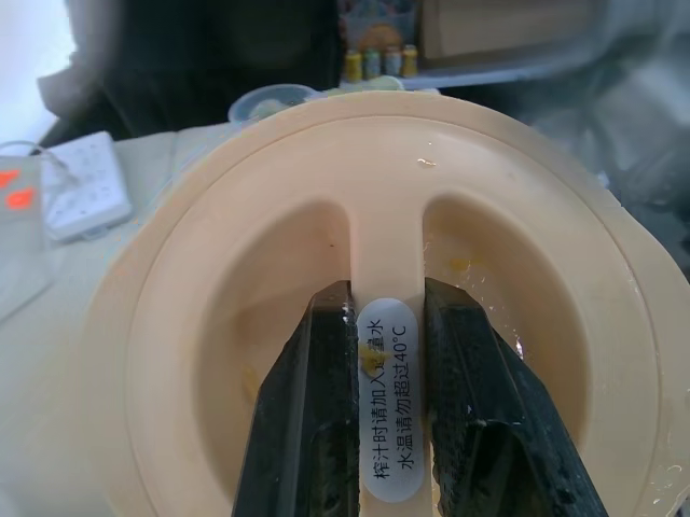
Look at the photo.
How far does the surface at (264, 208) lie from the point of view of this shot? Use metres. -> 0.100 metres
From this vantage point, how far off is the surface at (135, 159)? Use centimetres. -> 58.9 centimetres
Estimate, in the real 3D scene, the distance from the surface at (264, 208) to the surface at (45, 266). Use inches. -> 18.2 inches
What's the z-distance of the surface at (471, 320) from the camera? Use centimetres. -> 7.6 centimetres
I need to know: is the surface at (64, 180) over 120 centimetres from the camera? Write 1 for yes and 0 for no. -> 0
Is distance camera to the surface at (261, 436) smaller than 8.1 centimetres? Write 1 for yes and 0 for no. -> 1
